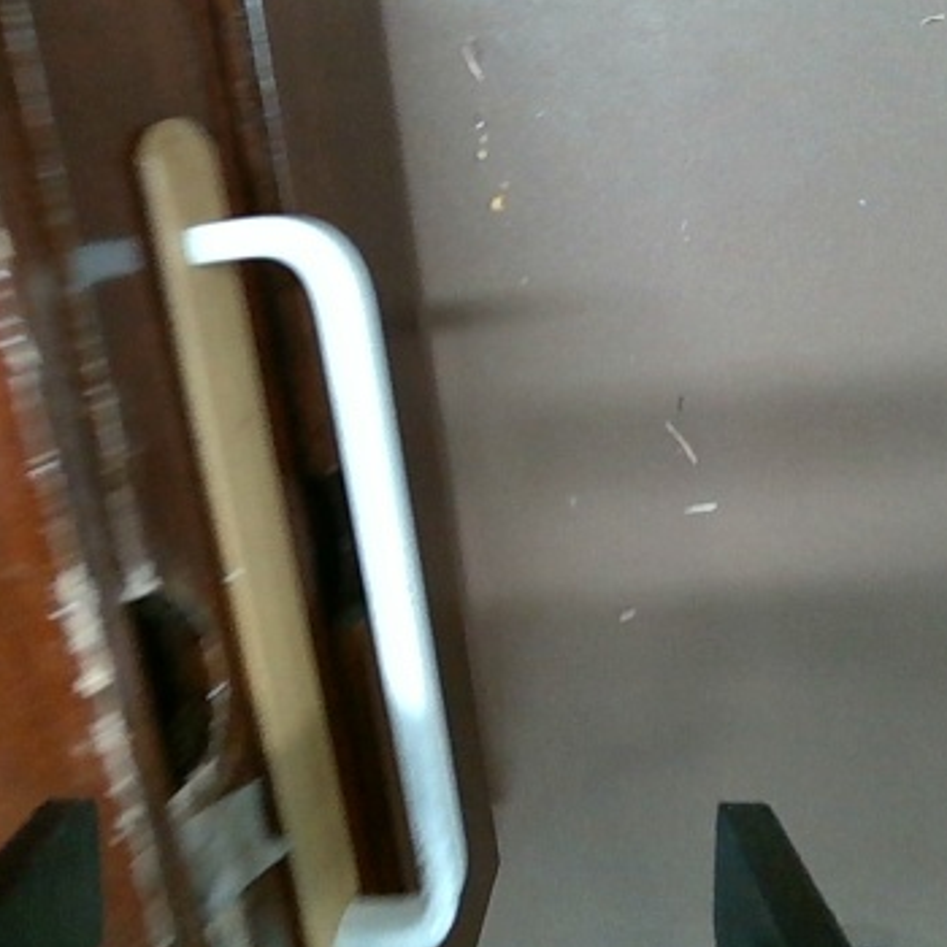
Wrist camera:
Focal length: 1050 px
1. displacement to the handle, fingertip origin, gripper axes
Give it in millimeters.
Left 8 mm; down 48 mm; forward 52 mm
